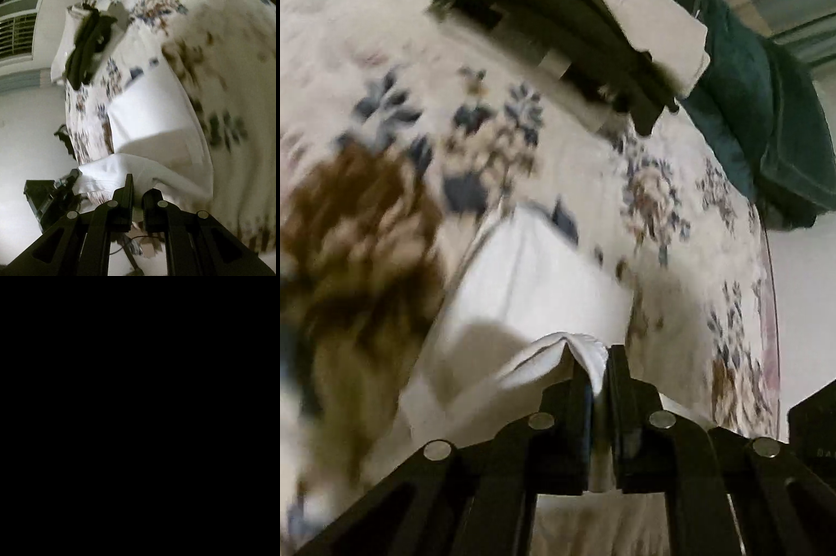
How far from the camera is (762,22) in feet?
3.221

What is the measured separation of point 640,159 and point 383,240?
0.426 m

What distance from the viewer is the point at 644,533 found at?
328 millimetres

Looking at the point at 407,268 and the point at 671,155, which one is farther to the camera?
the point at 671,155

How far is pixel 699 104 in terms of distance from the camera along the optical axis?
652mm

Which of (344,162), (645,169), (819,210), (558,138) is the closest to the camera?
(344,162)

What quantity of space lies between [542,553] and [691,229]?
55.9 cm

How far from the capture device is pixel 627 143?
49.9 cm

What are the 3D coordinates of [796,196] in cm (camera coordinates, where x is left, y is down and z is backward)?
(-69.9, -24.1, -78.4)

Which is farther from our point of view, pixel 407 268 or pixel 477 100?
pixel 477 100

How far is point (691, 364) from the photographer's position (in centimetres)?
48.3

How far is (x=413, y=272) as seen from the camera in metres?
0.243

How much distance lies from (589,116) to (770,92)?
696 mm

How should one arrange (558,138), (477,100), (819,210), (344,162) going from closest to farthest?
1. (344,162)
2. (477,100)
3. (558,138)
4. (819,210)

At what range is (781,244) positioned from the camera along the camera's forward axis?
975mm

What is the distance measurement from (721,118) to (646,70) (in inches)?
19.74

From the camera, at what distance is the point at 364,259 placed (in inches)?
8.62

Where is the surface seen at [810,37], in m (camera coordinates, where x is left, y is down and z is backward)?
(-1.155, -1.144, -0.919)

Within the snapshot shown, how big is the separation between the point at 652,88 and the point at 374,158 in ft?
0.999

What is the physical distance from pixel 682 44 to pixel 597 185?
21.8cm

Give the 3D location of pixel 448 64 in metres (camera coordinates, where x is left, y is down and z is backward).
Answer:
(0.126, -0.228, -0.296)

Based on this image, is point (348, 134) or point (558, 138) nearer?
point (348, 134)

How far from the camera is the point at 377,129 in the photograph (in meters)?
0.236
